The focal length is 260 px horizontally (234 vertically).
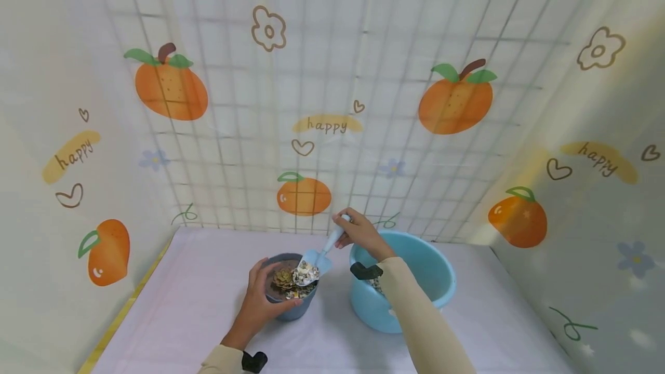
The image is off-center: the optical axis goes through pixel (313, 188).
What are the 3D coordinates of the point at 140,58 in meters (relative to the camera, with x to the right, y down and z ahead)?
(-0.347, -0.289, 0.516)

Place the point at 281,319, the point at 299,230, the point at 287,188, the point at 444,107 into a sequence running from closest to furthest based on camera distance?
the point at 444,107, the point at 281,319, the point at 287,188, the point at 299,230

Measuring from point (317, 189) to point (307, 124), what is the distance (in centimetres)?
21.2

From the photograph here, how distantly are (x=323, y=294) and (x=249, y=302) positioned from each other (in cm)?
20.0

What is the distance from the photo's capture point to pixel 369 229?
1.734 feet

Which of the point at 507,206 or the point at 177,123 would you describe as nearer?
the point at 177,123

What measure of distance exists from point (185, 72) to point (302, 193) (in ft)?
1.367

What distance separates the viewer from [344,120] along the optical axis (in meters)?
0.587

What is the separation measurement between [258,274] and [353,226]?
231mm

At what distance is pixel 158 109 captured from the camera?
23.31 inches

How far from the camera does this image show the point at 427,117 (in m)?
0.566

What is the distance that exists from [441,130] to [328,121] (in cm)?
25.9

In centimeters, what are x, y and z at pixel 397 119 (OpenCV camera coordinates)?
(18.9, -17.0, 57.5)

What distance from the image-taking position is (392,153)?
63.0 centimetres

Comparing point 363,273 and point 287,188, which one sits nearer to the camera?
point 363,273

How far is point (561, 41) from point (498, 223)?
51.2cm

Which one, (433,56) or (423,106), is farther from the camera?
(423,106)

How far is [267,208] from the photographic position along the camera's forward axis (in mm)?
777

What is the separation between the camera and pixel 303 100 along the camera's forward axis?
55.9 centimetres

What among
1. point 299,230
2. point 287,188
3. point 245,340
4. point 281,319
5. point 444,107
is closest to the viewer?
point 245,340

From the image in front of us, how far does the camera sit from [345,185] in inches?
27.99

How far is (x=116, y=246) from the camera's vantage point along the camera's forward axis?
0.590 m

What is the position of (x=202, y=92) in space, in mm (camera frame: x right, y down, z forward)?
(-236, -225, 548)
